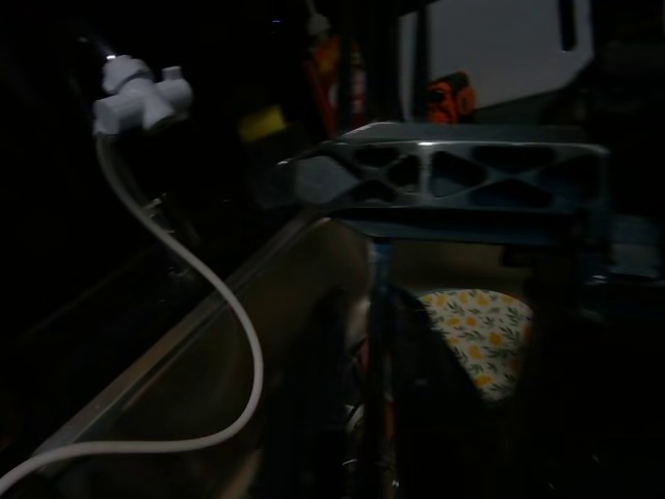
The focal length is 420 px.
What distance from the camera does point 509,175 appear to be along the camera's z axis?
85 millimetres

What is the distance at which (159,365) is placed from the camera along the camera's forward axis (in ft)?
1.44

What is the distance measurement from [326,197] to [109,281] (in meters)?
0.48

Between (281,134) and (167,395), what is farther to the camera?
(281,134)

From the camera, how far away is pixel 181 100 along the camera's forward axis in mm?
348

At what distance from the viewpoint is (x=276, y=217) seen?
633mm

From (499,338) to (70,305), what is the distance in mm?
504

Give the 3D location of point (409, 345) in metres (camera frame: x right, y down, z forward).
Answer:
(0.014, 0.018, 0.079)

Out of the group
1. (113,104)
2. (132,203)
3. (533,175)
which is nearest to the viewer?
(533,175)

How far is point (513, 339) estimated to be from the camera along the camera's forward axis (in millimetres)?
499

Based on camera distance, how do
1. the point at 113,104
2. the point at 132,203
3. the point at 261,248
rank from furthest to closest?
the point at 261,248
the point at 132,203
the point at 113,104

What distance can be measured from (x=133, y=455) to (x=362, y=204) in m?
0.39

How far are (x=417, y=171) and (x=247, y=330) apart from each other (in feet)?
1.45

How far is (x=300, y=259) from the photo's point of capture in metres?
0.60

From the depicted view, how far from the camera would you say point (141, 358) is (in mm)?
441

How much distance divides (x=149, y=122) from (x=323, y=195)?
0.929 ft

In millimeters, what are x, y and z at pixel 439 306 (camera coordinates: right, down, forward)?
(143, 78, 583)

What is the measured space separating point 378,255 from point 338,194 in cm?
1.8

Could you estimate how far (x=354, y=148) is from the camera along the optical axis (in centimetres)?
9.2

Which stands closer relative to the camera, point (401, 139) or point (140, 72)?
point (401, 139)

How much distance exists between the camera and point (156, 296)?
505mm

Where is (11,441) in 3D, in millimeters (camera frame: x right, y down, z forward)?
(-292, 171, 367)
